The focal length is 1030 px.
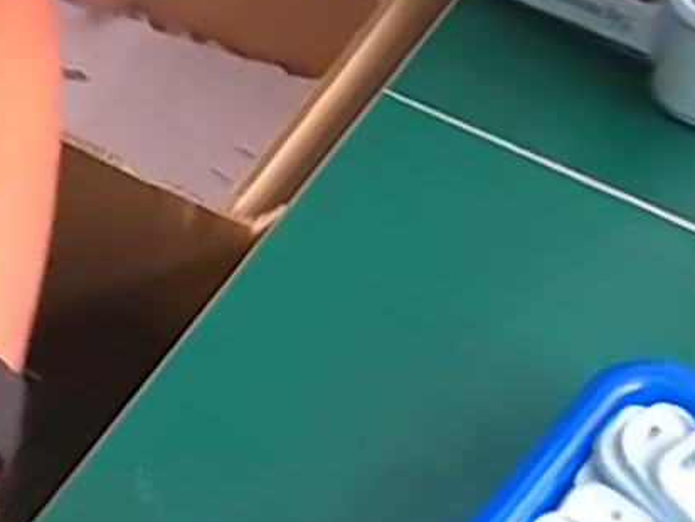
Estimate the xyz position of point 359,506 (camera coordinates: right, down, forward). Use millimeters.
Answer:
(7, 165, 709)

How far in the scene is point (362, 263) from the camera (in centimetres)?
65.7

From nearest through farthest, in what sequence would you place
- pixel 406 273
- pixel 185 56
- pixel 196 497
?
pixel 406 273
pixel 196 497
pixel 185 56

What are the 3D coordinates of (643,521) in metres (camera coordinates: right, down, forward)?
(0.090, 0.080, 0.339)

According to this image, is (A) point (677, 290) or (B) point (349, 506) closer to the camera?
(A) point (677, 290)

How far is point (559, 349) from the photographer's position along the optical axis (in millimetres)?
630

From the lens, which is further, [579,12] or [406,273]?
[406,273]

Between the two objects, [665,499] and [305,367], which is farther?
[305,367]

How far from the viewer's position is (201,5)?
2.794ft

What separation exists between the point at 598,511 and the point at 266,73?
58.9 centimetres

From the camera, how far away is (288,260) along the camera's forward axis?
0.67 meters

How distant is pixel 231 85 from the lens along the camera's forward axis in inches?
34.02

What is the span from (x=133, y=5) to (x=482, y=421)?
1.536 feet

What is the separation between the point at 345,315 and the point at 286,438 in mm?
103

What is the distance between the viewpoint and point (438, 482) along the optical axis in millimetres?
689

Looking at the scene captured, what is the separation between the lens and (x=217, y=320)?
69.9 cm

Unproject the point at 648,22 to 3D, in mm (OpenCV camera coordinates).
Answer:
(127, -102, 461)

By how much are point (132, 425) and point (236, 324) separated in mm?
115

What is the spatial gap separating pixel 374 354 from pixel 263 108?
0.27m

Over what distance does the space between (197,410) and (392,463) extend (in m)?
0.14

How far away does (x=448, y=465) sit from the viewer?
0.69 metres

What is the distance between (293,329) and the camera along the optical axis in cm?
68.9

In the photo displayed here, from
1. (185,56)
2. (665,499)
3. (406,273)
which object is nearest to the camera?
(665,499)
